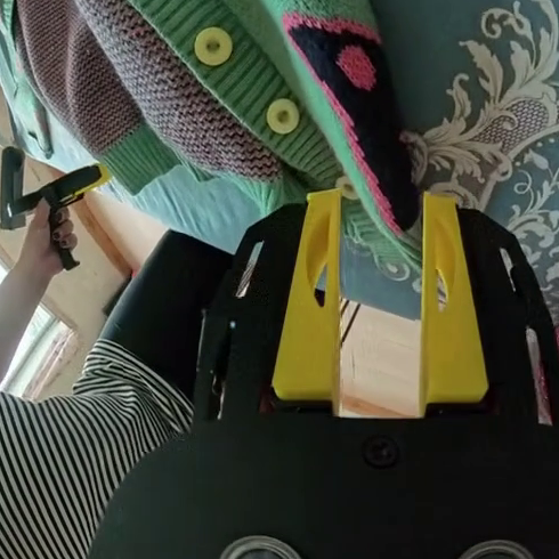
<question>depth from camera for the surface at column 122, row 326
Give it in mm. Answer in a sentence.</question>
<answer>The surface at column 122, row 326 is at a depth of 513mm.</answer>
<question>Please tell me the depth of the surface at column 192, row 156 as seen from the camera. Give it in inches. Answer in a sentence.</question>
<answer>The surface at column 192, row 156 appears at a camera distance of 9.2in.</answer>
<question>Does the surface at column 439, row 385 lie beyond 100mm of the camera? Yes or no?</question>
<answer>No</answer>
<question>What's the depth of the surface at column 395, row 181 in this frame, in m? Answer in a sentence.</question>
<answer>From where the picture was taken, the surface at column 395, row 181 is about 0.178m away.</answer>
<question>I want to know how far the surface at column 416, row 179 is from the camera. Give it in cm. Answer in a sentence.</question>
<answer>The surface at column 416, row 179 is at a depth of 20.7cm.</answer>
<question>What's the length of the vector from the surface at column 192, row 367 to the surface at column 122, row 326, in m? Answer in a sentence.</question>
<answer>The 3D distance between the surface at column 192, row 367 and the surface at column 122, row 326 comes to 0.131m.</answer>
